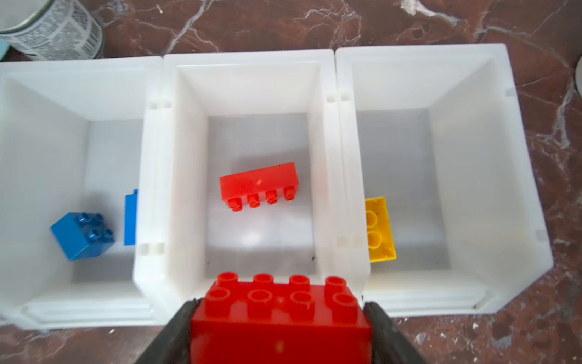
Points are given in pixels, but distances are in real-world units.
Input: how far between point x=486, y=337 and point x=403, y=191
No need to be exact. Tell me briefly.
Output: Approximately 5 inches.
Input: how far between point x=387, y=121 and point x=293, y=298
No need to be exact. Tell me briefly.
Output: Approximately 8 inches.
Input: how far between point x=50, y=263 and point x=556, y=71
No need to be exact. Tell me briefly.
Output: Approximately 20 inches.
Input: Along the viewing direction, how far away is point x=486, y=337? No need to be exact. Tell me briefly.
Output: Somewhere near 9 inches.
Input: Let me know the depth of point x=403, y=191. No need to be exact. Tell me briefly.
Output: Somewhere near 9 inches.
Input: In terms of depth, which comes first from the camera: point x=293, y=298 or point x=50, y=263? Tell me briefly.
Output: Should be point x=293, y=298.
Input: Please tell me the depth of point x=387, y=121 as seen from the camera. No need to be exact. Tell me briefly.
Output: The camera is 10 inches from point x=387, y=121.
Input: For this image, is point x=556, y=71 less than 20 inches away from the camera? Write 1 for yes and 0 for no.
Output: 1
